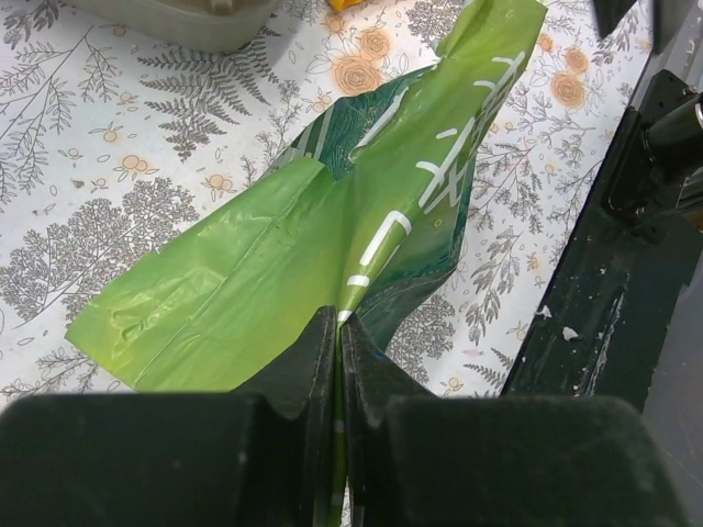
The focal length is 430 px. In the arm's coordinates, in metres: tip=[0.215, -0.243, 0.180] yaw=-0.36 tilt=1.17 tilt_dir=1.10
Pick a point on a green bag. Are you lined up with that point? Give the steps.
Green bag: at (365, 216)
Where the gripper would land, going straight down: (338, 319)
Gap right in the picture ≈ 0.004 m
Gap up in the picture ≈ 0.031 m
Picture right, in the arm's axes = (cos(yaw), sin(yaw)) = (cos(-0.36), sin(-0.36)) = (0.936, -0.352)
Picture up, in the arm's axes = (-sin(yaw), cos(yaw)) = (0.352, 0.936)
Move = gap right × picture right + gap up × picture up = 0.004 × (0.936, -0.352) + 0.031 × (0.352, 0.936) = (0.015, 0.028) m
New position = tip + move = (0.215, -0.243) + (0.015, 0.028) = (0.230, -0.215) m
Length of the move = √(0.015² + 0.028²) = 0.032 m
Lined up (within 0.02 m)? 0.032 ≥ 0.02, so no
